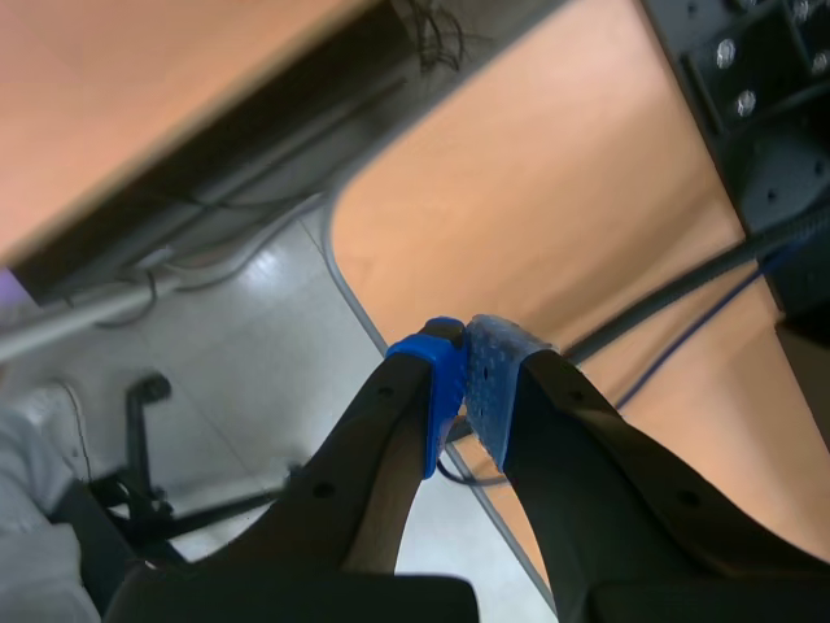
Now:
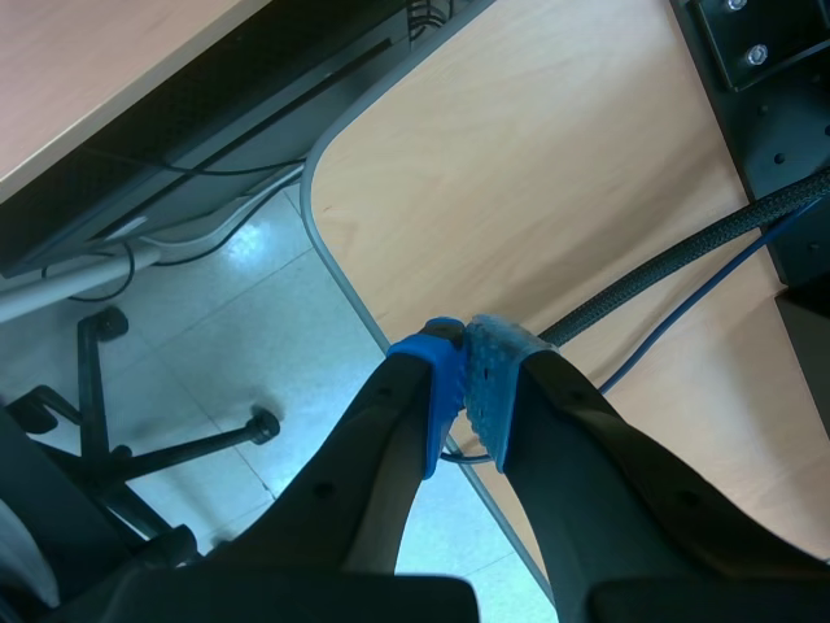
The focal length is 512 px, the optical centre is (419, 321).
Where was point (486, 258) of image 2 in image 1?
[495, 290]
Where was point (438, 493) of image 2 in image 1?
[450, 517]
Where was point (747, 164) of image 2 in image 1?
[742, 201]
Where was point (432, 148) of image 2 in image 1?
[443, 188]
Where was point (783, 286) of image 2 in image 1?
[782, 314]
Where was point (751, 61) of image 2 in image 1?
[741, 106]
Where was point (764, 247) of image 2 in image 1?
[762, 277]
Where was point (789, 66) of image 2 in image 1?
[778, 110]
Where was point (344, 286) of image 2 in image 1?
[360, 317]
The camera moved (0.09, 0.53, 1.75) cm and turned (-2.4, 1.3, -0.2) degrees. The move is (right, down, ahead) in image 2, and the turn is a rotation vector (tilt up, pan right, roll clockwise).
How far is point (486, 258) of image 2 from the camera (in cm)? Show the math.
Same point in image 1: (495, 290)
Lens distortion: small
With the camera's turn undone = (495, 290) rotated by (2.4, -1.3, 0.2) degrees = (484, 269)
Parallax in y = 269 - 258 = 11 px
Pixels from centre = 269 - 321 = -52 px
Depth = (focal length · move down - pixels from centre · move ahead) / parallax = (512 · 0.53 - (-52) · 1.75) / 11 = (271.36 - (-91)) / 11 = 362.36 / 11 = 32.9 cm
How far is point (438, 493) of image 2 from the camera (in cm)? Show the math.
Same point in image 1: (450, 517)
Lens distortion: small
With the camera's turn undone = (450, 517) rotated by (2.4, -1.3, 0.2) degrees = (437, 493)
Parallax in x = 437 - 438 = -1 px, too small to triangulate
Estimated depth ≈ 114.2 cm
